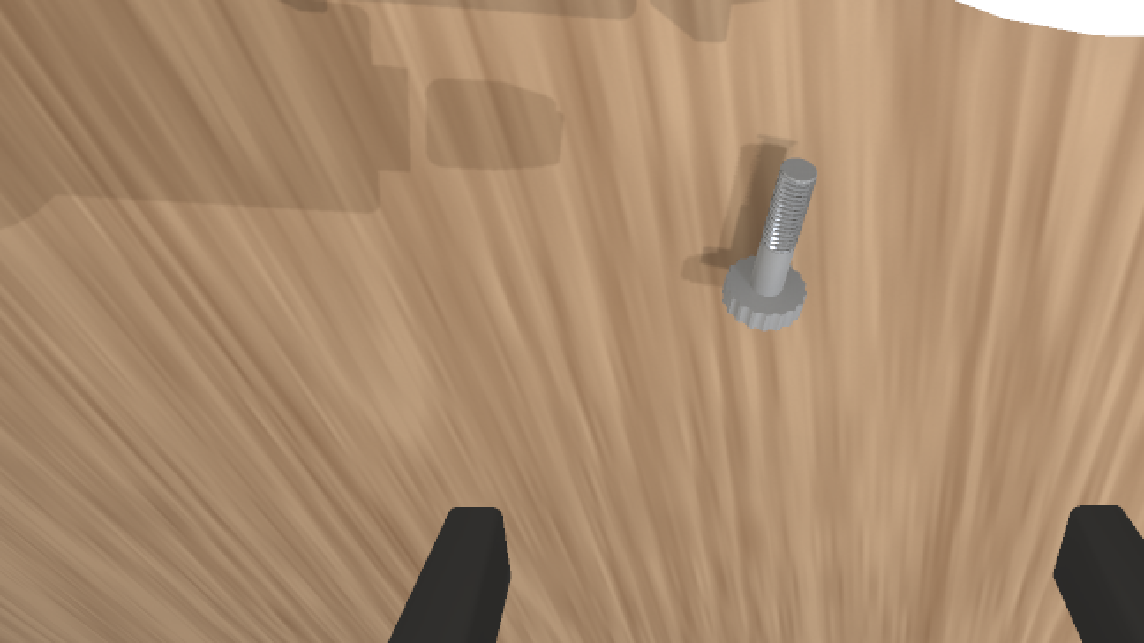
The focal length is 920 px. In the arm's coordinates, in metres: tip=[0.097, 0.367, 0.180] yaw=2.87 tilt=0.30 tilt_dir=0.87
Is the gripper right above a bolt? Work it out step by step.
Bolt: at (768, 279)
Spot straight below the gripper: (817, 48)
Offset right in the image ≈ -0.007 m
Offset up in the image ≈ -0.051 m
Image right, in the arm's axes = (cos(yaw), sin(yaw)) = (cos(2.87), sin(2.87)) = (-0.963, 0.268)
Image up, in the arm's axes = (-sin(yaw), cos(yaw)) = (-0.268, -0.963)
Move = offset right × image right + offset up × image up = -0.007 × (-0.963, 0.268) + (-0.051) × (-0.268, -0.963) = (0.020, 0.047) m
Goal = tip + move = (0.097, 0.367) + (0.020, 0.047) = (0.117, 0.414) m
Length of the move = √(0.020² + 0.047²) = 0.051 m
Lined up (within 0.02 m)? 0.051 ≥ 0.02, so no
